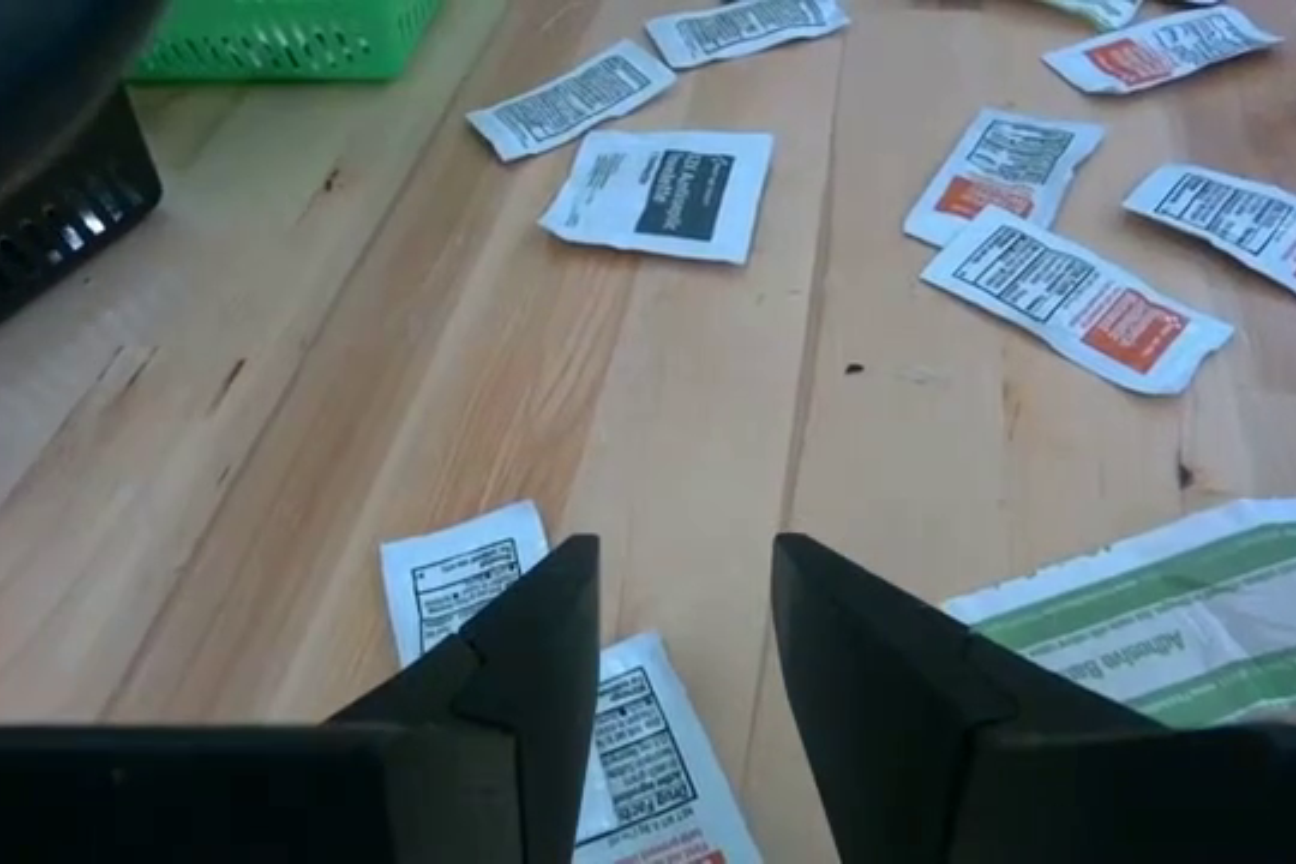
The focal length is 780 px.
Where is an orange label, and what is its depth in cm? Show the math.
Location: (1134, 332)
Endpoints: (1109, 309), (1163, 353)
Size in the image = sqrt((1163 - 1109)^2 + (353 - 309)^2) = 70 px
Real size ≈ 1.5 cm
Depth = focal length * real size / size in the image = 780 * 1.5 / 70 = 16.7 cm
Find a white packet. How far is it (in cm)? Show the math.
Location: (1011, 267)
Endpoints: (956, 240), (1196, 367)
Size in the image = sqrt((1196 - 956)^2 + (367 - 240)^2) = 272 px
Real size ≈ 6.0 cm
Depth = focal length * real size / size in the image = 780 * 6.0 / 272 = 17.2 cm
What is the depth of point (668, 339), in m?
0.19
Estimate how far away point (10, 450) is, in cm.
18.9
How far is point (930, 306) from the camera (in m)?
0.19
